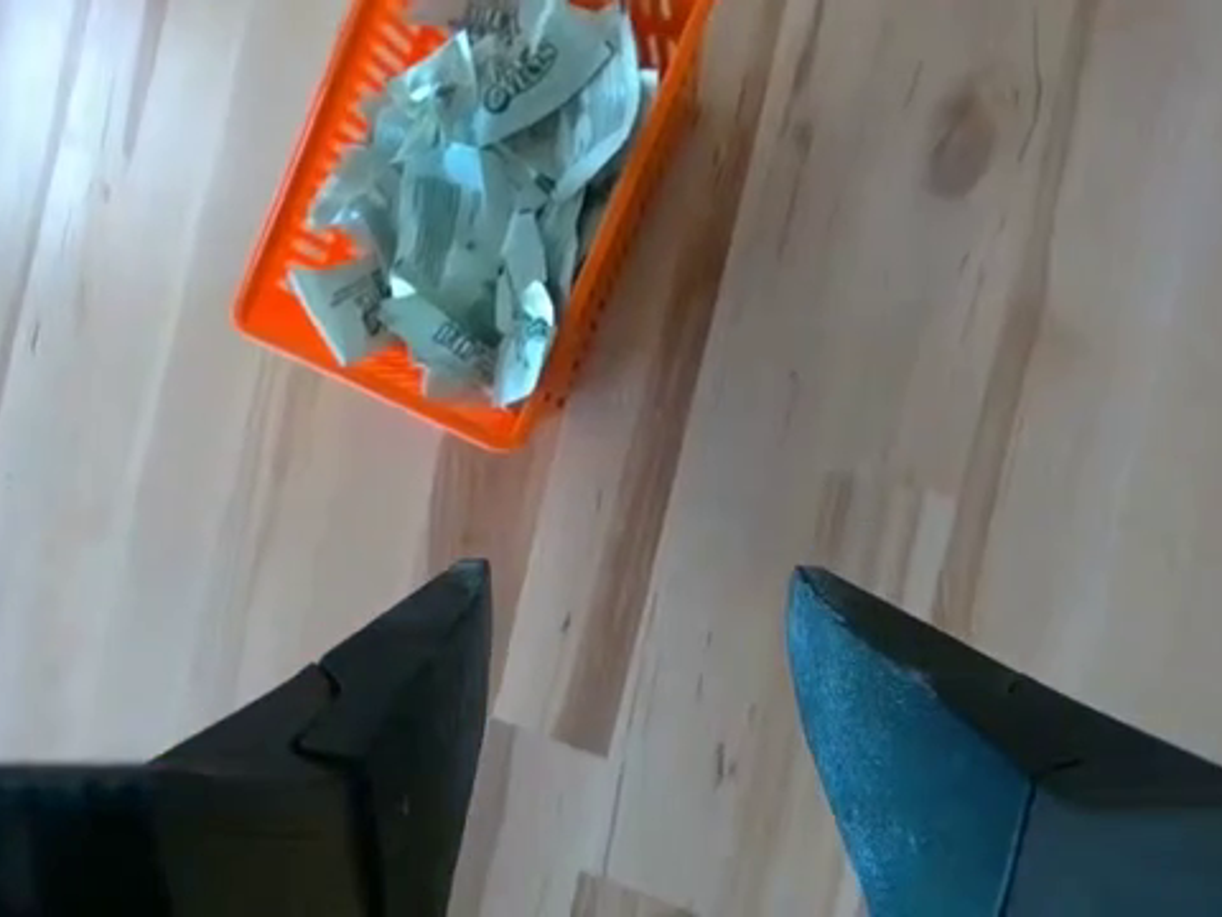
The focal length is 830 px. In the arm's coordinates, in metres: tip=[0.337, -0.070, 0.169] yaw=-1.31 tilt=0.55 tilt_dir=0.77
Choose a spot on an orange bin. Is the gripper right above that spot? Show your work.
Orange bin: pixel (385, 42)
Going straight down, the gripper lands at: (757, 587)
Offset right in the image ≈ -0.109 m
Offset up in the image ≈ 0.177 m
Image right, in the arm's axes = (cos(yaw), sin(yaw)) = (cos(-1.31), sin(-1.31)) = (0.258, -0.966)
Image up, in the arm's axes = (-sin(yaw), cos(yaw)) = (0.966, 0.258)
Move = offset right × image right + offset up × image up = -0.109 × (0.258, -0.966) + 0.177 × (0.966, 0.258) = (0.143, 0.151) m
Goal = tip + move = (0.337, -0.070) + (0.143, 0.151) = (0.480, 0.081) m
Distance to move = √(0.143² + 0.151²) = 0.208 m
Lined up (within 0.02 m)? 0.208 ≥ 0.02, so no
